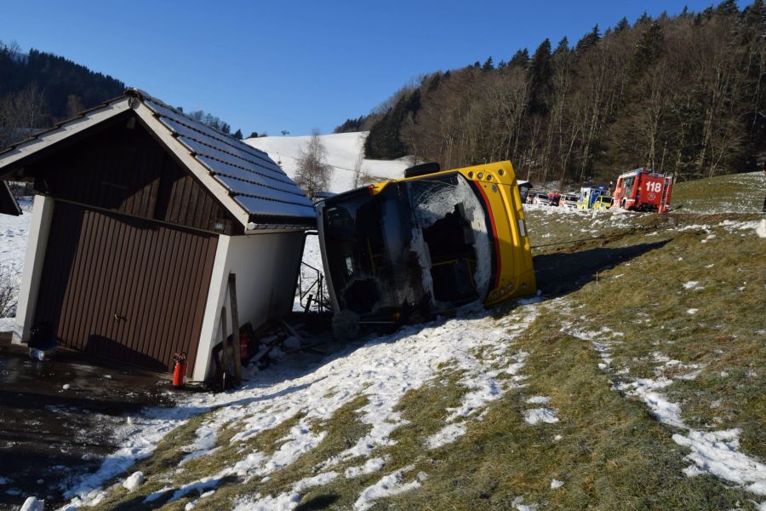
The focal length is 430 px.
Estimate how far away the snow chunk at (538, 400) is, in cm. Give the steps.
Edges: (526, 400), (549, 400)
Real size ≈ 27.0 cm
Size in pixels = 549 − 526 = 23 px
Distance = focal length × real size ÷ size in pixels = 430 × 27.0 ÷ 23 = 504.8 cm
